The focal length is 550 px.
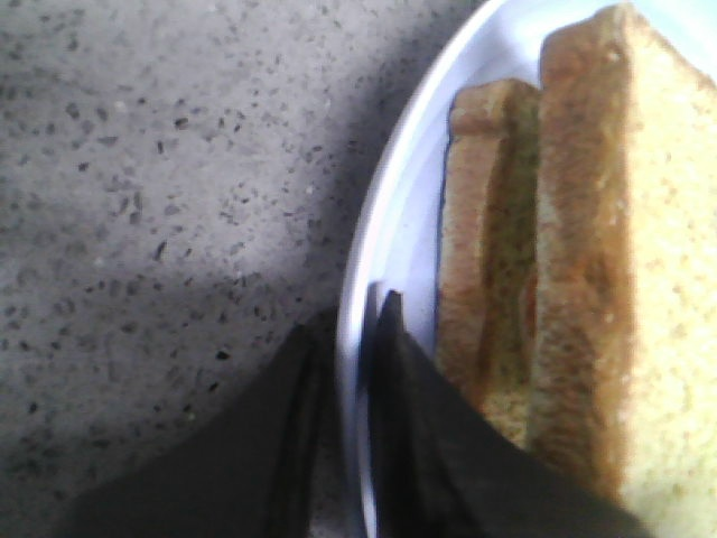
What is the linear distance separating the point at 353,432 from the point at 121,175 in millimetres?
70

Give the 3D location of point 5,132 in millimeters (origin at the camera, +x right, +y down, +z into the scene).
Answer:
(-66, -21, 104)

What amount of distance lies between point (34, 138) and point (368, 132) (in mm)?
76

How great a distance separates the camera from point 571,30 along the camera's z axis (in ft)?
0.382

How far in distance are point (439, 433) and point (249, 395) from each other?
3.1 centimetres

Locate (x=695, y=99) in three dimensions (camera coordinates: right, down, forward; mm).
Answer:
(73, -31, 120)

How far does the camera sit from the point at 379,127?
0.481 feet

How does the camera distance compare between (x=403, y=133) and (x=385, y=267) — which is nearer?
(x=403, y=133)

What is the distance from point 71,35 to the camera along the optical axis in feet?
0.361

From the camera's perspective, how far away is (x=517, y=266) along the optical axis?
132mm

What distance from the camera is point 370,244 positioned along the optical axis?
4.37 inches

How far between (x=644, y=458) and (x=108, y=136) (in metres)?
0.118

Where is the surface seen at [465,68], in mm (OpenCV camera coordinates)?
(27, -44, 139)

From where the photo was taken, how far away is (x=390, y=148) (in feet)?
0.378

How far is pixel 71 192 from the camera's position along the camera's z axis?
109 mm

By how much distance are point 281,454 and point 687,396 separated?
79 mm

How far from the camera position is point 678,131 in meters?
0.115

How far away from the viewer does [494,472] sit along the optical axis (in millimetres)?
68

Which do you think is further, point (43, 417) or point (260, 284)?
point (260, 284)

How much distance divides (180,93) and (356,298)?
0.059m
